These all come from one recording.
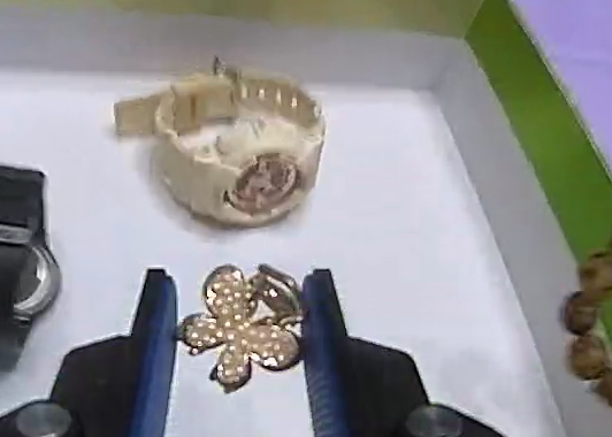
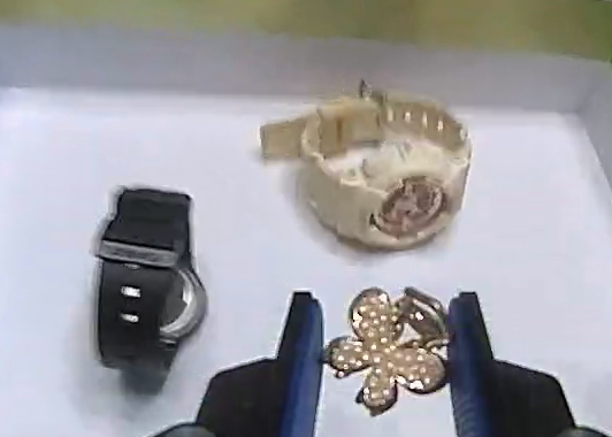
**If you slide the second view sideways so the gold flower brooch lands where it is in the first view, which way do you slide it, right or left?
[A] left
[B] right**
A

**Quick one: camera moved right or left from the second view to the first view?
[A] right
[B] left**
A

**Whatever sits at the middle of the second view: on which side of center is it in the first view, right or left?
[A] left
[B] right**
A

